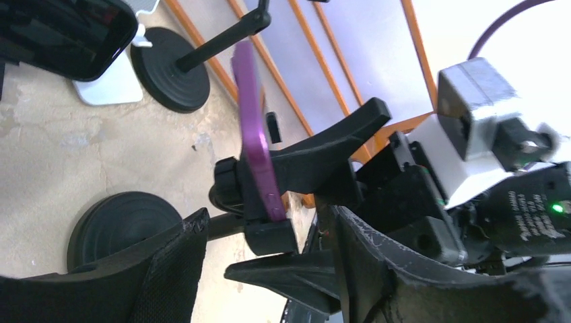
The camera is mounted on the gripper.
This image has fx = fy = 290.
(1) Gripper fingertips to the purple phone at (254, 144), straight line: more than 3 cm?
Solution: yes
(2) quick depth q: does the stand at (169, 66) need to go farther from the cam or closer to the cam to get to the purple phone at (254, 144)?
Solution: closer
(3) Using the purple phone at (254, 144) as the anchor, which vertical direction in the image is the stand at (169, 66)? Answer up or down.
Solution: up
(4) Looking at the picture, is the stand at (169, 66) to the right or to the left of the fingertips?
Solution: left
